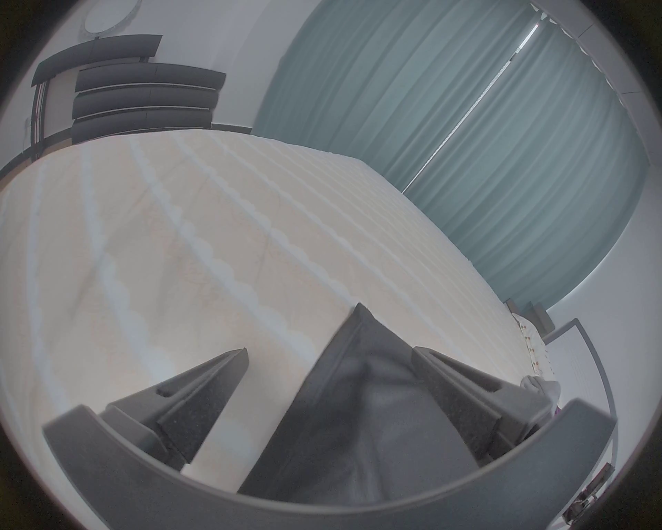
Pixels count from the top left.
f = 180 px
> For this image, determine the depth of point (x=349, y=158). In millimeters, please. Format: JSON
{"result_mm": 826}
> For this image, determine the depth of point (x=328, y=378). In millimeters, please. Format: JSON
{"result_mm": 114}
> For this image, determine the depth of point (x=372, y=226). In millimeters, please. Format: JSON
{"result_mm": 347}
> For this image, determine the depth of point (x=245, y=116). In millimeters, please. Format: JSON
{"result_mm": 1494}
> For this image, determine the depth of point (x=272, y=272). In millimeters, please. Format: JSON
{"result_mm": 157}
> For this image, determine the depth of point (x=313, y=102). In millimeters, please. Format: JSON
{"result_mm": 1210}
